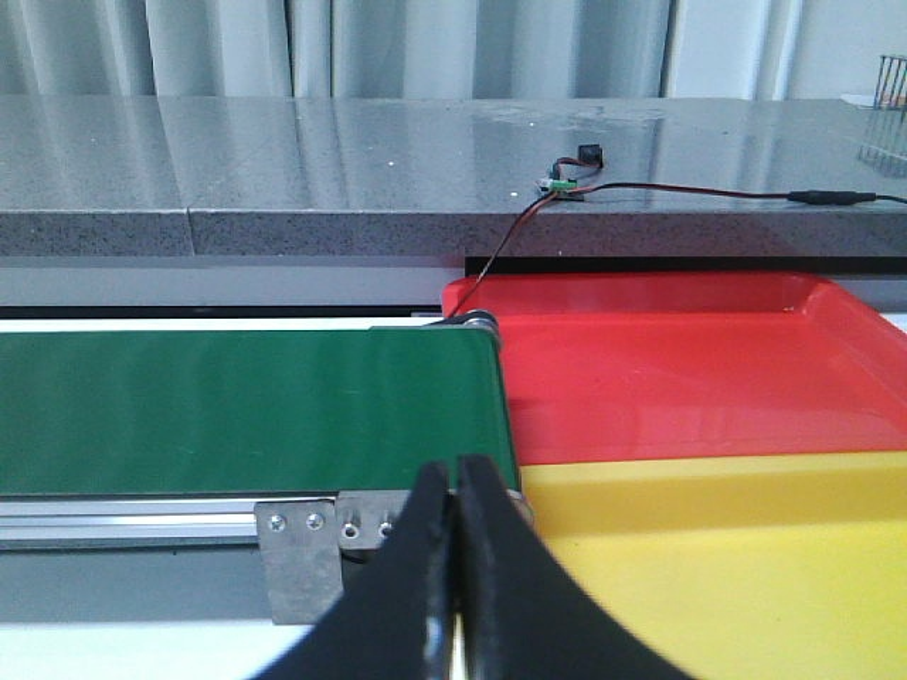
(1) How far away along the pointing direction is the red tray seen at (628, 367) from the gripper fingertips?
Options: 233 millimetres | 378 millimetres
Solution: 378 millimetres
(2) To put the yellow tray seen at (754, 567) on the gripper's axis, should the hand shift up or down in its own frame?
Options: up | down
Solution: down
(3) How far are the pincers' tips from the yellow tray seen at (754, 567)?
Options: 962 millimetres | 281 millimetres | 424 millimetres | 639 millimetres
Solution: 281 millimetres
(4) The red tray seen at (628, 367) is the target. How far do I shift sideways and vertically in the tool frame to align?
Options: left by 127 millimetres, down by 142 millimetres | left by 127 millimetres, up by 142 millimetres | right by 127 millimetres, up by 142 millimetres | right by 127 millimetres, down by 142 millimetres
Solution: right by 127 millimetres, down by 142 millimetres
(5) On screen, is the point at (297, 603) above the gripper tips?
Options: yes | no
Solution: no
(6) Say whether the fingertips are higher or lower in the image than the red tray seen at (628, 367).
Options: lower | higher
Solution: lower
